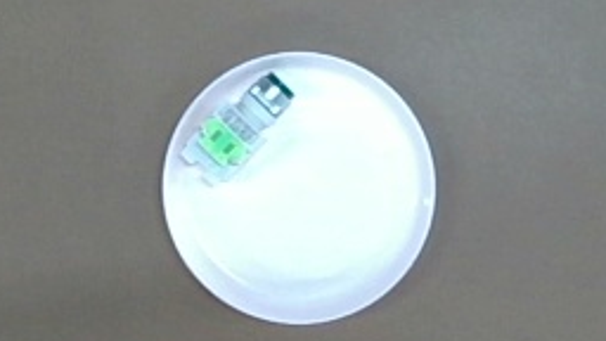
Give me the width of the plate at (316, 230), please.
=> 184 mm.
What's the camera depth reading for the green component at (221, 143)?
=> 606 mm.
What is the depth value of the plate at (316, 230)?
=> 639 mm.
